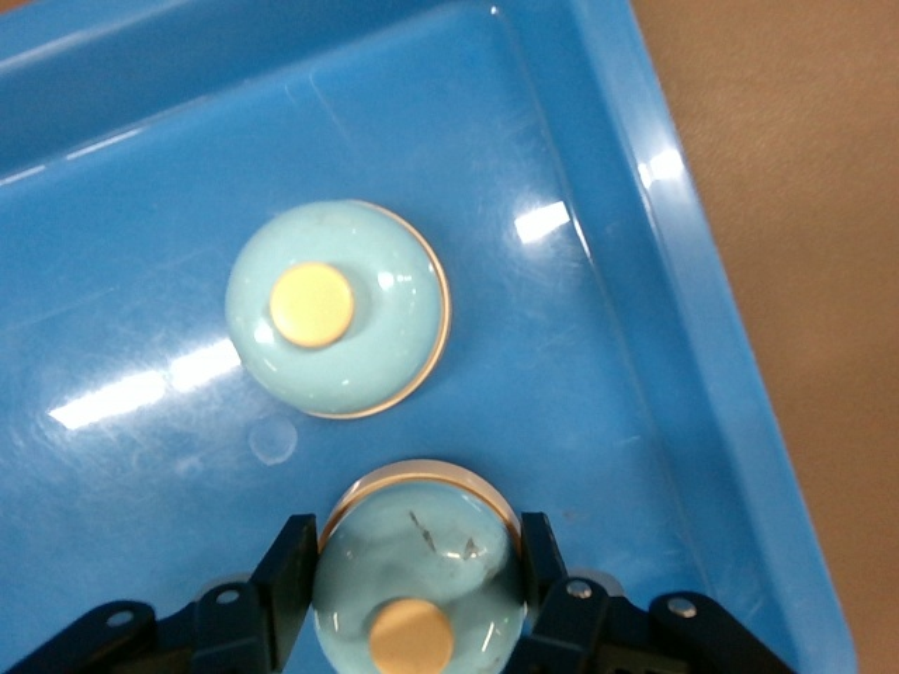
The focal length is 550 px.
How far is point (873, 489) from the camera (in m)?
0.17
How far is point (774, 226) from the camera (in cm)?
17.0
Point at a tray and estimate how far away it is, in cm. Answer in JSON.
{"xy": [632, 295], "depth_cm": 15.7}
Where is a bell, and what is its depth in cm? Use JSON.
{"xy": [339, 311], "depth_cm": 12.9}
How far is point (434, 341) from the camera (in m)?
0.15
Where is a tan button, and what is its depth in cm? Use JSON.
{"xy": [412, 641], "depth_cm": 12.7}
